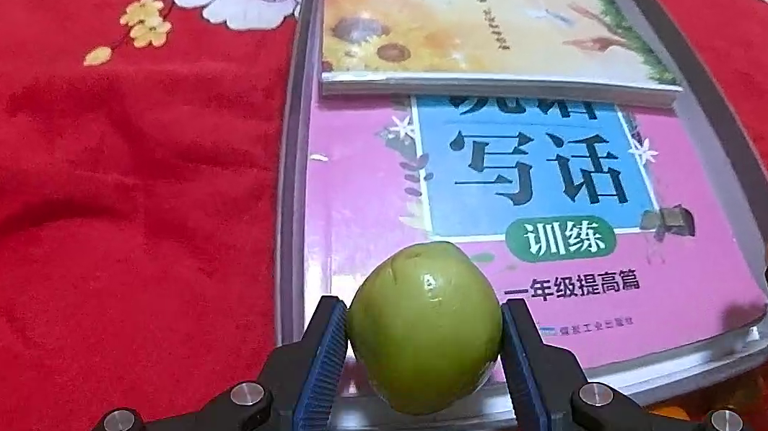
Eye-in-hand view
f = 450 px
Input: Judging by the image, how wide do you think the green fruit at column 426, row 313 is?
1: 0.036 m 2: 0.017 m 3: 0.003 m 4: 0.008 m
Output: 1
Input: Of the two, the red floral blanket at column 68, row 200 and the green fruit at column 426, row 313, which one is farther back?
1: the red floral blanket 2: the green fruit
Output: 1
